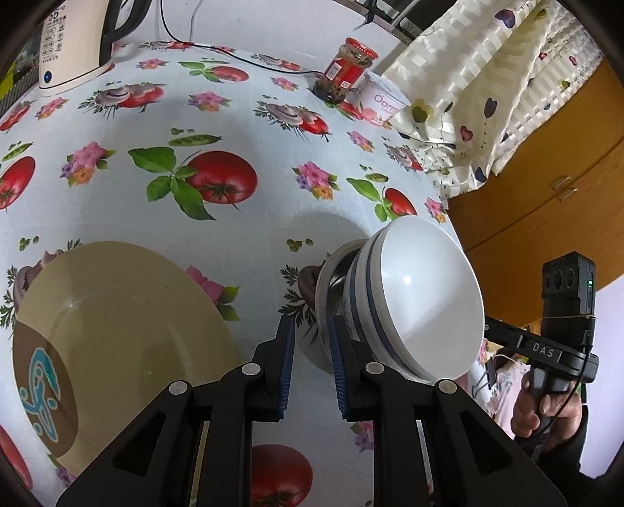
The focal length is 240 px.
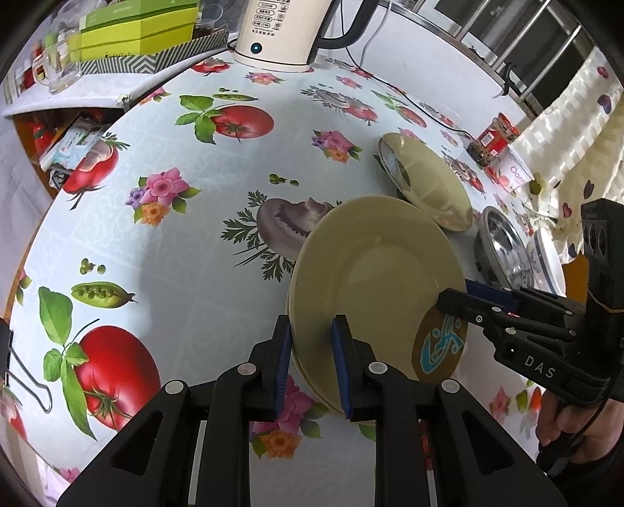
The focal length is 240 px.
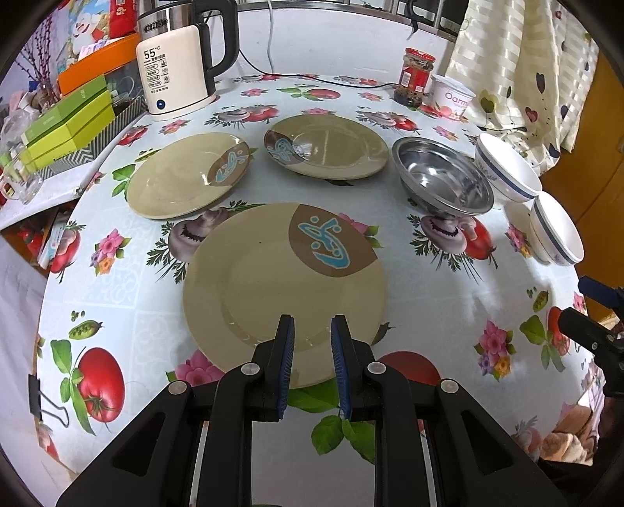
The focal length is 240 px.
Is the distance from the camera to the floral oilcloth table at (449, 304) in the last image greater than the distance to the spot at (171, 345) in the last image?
Yep.
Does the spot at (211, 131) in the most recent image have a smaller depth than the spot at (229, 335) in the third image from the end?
Nope.
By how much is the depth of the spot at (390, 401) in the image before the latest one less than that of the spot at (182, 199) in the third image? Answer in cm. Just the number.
15.4
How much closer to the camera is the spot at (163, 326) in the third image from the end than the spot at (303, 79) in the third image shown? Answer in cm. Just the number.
34.3
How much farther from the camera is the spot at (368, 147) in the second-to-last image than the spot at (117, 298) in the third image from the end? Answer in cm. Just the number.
15.6
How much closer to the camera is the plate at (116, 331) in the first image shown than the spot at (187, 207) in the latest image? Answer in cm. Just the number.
10.3
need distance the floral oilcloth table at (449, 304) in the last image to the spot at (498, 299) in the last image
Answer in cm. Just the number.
7.0
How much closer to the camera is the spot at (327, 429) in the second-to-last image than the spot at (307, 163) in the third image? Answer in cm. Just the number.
11.9
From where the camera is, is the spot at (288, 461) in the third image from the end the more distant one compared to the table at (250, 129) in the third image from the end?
Nope.
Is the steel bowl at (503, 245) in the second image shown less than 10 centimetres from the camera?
Nope.
